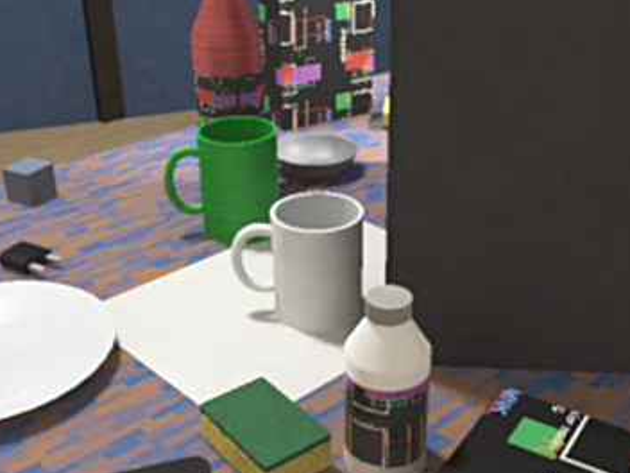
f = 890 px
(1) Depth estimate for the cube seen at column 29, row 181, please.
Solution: 100.7 cm.
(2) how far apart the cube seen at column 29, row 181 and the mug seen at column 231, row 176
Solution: 26.5 cm.
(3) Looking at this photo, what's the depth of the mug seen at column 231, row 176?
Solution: 89.0 cm.
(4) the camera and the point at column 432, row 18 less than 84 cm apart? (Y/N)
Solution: Y.
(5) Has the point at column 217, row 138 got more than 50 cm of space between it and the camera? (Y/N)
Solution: Y.
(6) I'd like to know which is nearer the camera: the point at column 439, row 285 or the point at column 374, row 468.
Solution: The point at column 374, row 468.
